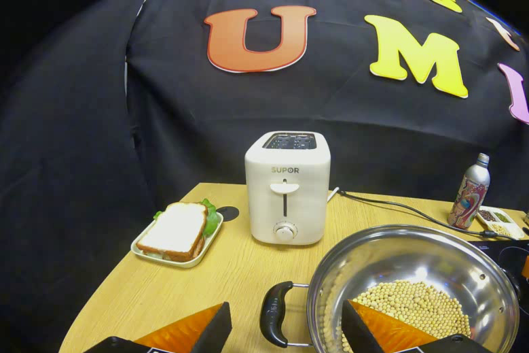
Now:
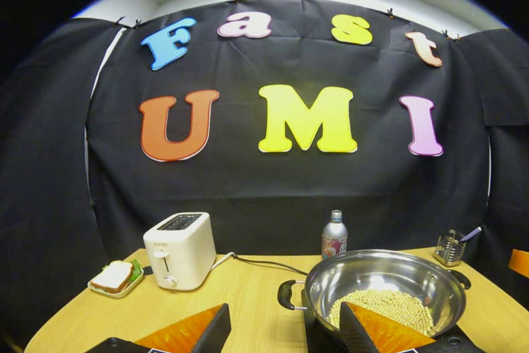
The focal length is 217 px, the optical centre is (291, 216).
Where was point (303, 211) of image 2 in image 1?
[414, 148]
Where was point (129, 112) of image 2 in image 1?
[189, 26]
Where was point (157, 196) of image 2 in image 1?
[228, 114]
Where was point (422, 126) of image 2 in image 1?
[517, 94]
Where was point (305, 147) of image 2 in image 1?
[420, 80]
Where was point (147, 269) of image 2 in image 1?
[227, 212]
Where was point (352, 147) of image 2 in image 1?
[464, 93]
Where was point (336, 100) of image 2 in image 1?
[445, 46]
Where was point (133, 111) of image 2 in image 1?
[195, 25]
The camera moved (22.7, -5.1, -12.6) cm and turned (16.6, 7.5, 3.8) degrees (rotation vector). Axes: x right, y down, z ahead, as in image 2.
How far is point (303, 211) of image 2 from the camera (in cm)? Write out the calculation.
Same point in image 1: (414, 148)
Lens distortion: too large to triangulate
Estimated depth ≈ 73.5 cm
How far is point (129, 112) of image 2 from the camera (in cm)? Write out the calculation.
Same point in image 1: (189, 26)
Lens distortion: too large to triangulate
Estimated depth ≈ 54.8 cm
